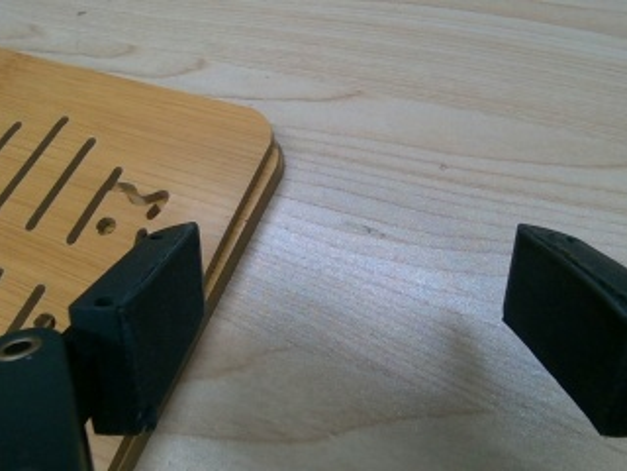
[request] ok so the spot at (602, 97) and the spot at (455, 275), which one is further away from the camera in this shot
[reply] spot at (602, 97)
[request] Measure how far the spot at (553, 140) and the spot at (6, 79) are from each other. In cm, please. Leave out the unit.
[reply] 20.2
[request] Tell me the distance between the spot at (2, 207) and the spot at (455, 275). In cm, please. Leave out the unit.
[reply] 14.3
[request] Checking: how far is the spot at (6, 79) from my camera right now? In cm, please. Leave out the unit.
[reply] 16.4
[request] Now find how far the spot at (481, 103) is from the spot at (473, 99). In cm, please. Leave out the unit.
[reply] 0.3
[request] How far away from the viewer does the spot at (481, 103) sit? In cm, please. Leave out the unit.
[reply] 15.2
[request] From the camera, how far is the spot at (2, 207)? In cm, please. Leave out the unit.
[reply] 13.6
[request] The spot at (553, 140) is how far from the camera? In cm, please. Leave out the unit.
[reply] 14.3
